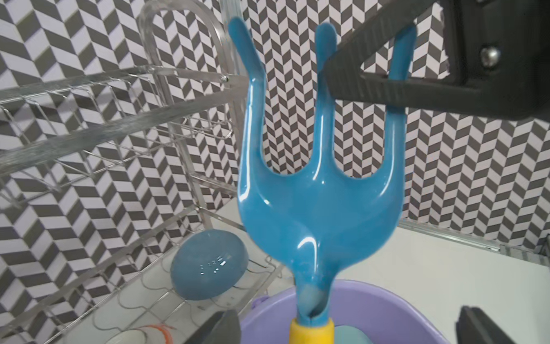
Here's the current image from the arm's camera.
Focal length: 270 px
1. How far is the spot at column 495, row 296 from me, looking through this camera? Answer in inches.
15.4 in
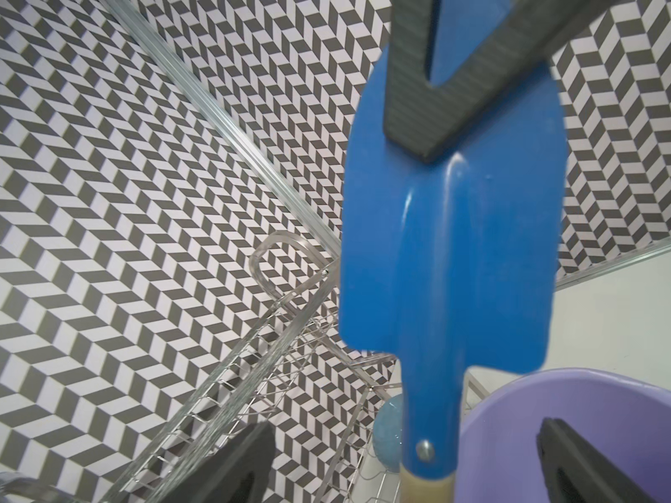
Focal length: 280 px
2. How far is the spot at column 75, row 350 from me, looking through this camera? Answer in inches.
16.5 in
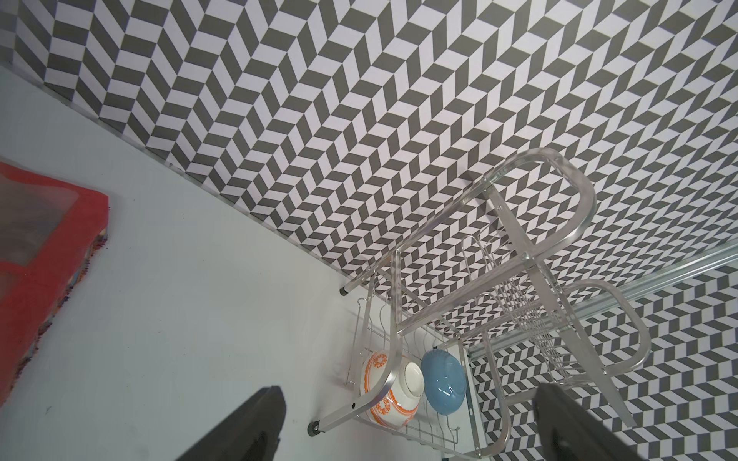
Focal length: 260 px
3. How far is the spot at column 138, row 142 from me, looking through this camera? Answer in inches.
14.4 in
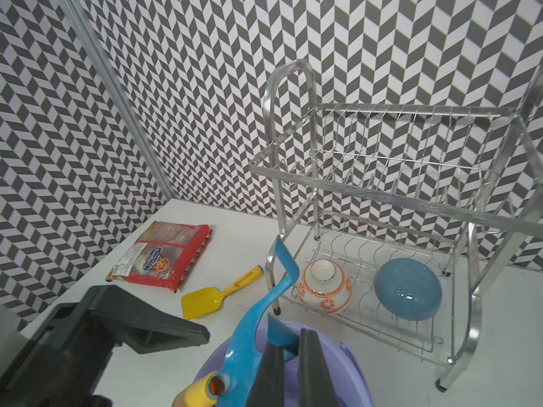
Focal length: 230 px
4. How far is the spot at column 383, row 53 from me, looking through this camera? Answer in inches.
15.1 in
